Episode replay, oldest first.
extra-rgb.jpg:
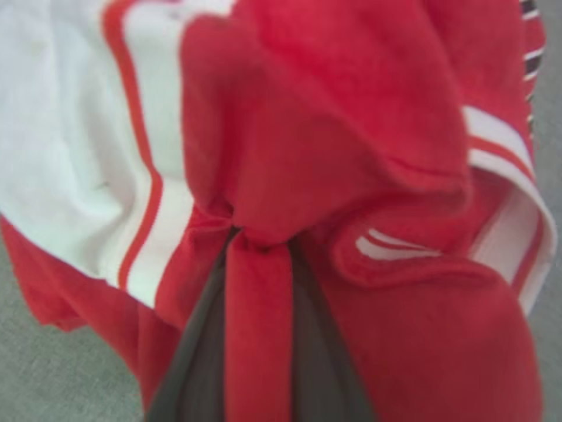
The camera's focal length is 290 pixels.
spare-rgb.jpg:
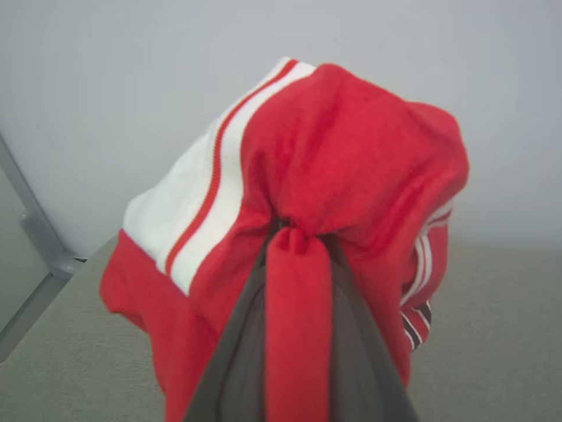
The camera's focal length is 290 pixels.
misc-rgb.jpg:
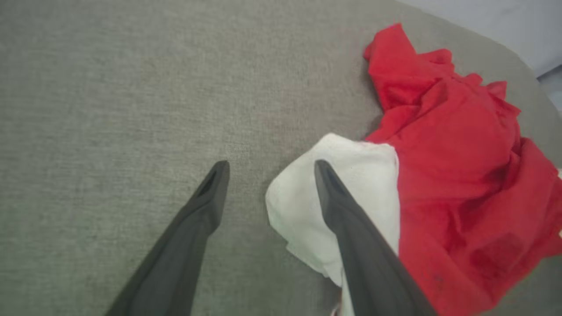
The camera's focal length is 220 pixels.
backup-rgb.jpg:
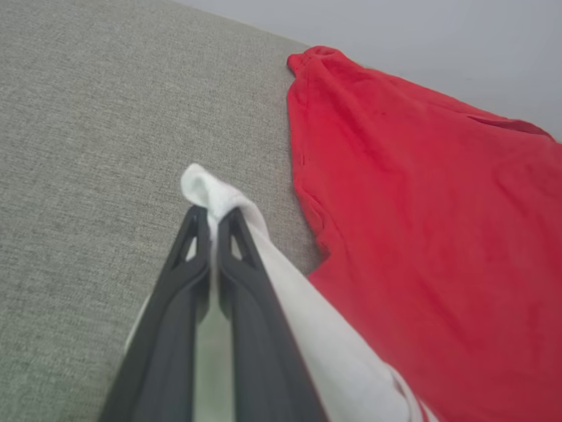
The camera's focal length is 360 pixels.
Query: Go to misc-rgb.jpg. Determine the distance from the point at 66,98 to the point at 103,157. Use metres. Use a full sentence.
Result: The distance of the point at 66,98 from the point at 103,157 is about 0.053m.
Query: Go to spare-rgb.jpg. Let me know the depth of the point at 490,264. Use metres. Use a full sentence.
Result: Seen from the camera, the point at 490,264 lies at a depth of 0.393m.
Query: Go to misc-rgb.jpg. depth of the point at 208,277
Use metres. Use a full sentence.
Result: Seen from the camera, the point at 208,277 lies at a depth of 0.136m.
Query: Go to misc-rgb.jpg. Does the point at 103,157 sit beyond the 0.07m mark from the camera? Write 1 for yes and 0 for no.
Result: 1
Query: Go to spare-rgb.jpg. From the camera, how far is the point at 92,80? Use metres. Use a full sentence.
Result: From where the picture was taken, the point at 92,80 is about 0.499m away.
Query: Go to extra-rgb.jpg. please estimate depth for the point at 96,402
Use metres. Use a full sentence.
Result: The point at 96,402 lies at roughly 0.125m from the camera.
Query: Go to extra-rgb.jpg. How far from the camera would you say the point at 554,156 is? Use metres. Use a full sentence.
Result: The point at 554,156 has a depth from the camera of 0.142m.
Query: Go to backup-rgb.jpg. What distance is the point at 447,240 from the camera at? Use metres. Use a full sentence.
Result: The scene depth at the point at 447,240 is 0.246m.
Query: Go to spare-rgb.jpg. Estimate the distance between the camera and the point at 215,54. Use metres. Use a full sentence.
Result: The point at 215,54 appears at a camera distance of 0.446m.
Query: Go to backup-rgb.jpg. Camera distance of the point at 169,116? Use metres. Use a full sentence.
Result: Measured from the camera, the point at 169,116 is 0.223m away.
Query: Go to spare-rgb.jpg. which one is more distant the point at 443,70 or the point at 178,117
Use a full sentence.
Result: Comparing how far the point at 443,70 and the point at 178,117 are from the camera, the farther is the point at 178,117.
